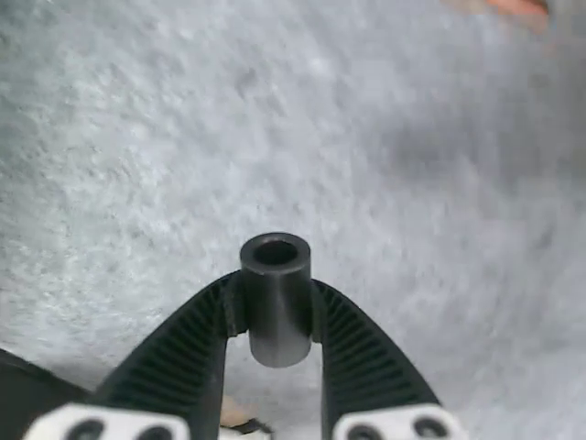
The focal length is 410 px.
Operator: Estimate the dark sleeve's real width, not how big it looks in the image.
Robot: 1.9 centimeters
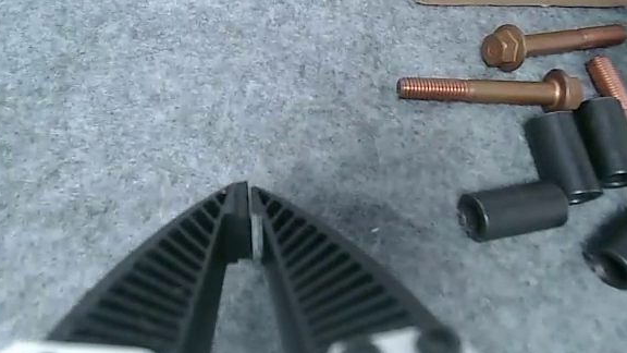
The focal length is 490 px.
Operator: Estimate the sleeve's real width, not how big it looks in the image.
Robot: 1.8 centimeters
